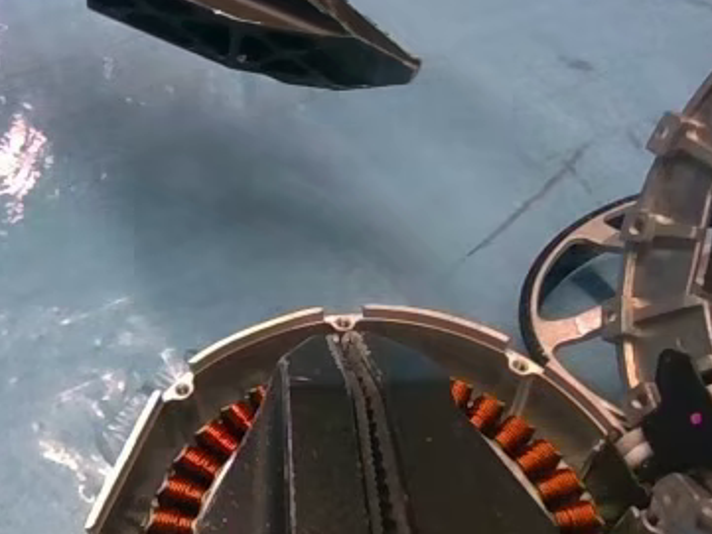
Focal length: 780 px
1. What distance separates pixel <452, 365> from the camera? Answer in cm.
15.6
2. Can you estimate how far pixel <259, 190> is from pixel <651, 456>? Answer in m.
0.132
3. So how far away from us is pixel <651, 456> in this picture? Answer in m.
0.132
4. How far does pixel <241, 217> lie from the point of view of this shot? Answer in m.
0.219
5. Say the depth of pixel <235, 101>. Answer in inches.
10.1
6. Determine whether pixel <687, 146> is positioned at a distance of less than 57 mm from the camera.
No.
